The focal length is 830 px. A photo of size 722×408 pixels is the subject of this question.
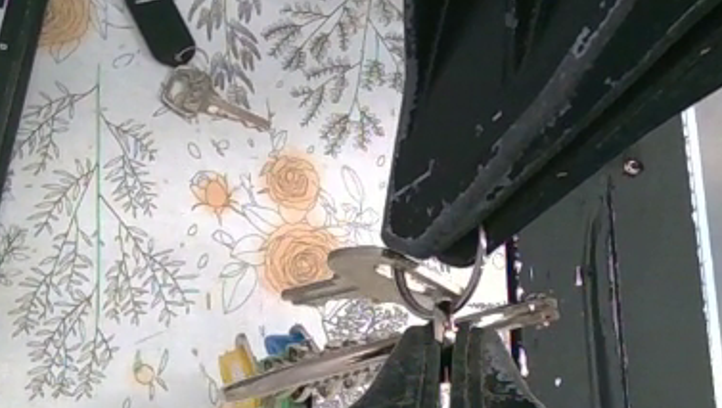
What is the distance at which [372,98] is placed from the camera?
44.4 centimetres

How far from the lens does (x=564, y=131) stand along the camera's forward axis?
114mm

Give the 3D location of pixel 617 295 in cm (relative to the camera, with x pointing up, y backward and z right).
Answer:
(-5.1, -44.3, 14.3)

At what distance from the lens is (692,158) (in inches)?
19.06

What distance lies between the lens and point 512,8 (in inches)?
4.65

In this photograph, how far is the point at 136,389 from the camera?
1.218 ft

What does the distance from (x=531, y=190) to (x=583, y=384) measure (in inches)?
12.83

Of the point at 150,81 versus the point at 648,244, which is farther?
the point at 648,244

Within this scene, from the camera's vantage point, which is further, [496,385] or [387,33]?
[387,33]

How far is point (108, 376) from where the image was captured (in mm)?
370

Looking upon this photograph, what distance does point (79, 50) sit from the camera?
0.412 m

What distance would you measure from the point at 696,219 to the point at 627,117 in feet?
1.285

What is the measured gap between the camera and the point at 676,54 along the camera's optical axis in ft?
0.357

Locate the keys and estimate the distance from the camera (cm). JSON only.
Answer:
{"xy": [163, 25], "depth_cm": 42.2}

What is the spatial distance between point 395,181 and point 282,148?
0.288 meters

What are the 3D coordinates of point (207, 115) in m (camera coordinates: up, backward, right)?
(0.043, -0.418, -0.073)

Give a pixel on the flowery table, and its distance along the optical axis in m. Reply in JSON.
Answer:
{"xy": [133, 246], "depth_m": 0.390}

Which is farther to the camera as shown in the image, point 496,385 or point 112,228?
point 112,228

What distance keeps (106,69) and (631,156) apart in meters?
0.287
